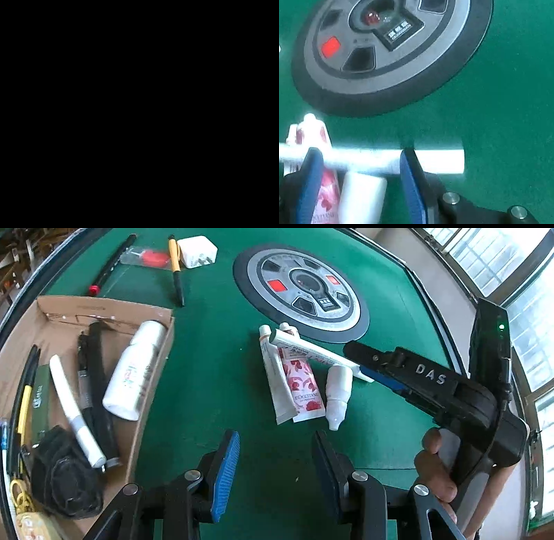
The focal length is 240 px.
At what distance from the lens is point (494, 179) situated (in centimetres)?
12.7

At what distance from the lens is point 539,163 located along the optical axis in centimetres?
12.2

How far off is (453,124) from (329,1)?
228mm

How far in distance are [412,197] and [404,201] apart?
0.052 m

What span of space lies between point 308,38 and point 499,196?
246mm

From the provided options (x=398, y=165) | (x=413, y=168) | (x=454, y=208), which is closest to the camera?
(x=454, y=208)

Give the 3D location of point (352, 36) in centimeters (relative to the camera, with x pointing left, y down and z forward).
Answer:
(6.1, -7.3, 21.3)

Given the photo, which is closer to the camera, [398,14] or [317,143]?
[317,143]

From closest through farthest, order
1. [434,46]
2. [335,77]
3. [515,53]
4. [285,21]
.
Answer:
1. [515,53]
2. [434,46]
3. [335,77]
4. [285,21]

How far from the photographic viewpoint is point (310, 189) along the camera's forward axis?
8.5 centimetres

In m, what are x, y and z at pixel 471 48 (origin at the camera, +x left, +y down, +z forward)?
(-0.042, -0.045, 0.165)

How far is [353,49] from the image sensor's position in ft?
0.674

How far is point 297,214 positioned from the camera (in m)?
0.067

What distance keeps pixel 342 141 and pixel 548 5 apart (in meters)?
0.197

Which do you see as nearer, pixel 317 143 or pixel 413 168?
pixel 413 168

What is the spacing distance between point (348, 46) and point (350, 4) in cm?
6.7

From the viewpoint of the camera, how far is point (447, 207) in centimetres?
7.9

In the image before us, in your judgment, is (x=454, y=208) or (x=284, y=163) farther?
(x=284, y=163)

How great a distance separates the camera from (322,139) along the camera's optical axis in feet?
0.528

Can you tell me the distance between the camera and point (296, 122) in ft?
0.638

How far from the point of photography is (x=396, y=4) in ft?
0.692

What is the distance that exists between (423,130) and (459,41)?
0.237ft

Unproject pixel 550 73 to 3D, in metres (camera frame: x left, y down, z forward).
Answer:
(-0.092, -0.023, 0.138)
